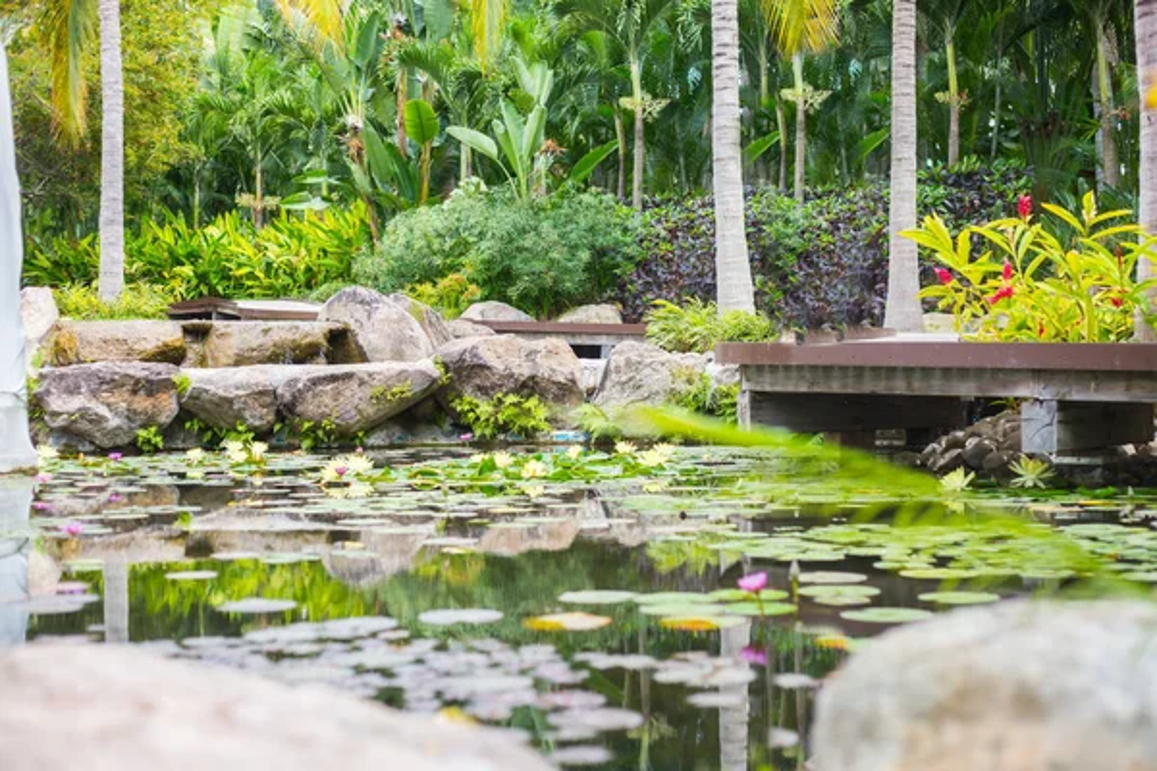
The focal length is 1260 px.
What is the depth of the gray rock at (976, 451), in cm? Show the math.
Endpoints: (986, 438), (965, 466)
True size ≈ 18.1 cm
Size in the image = √((986 − 965)² + (466 − 438)²) = 35 px
Depth = focal length × true size ÷ size in the image = 1260 × 18.1 ÷ 35 = 651.6 cm
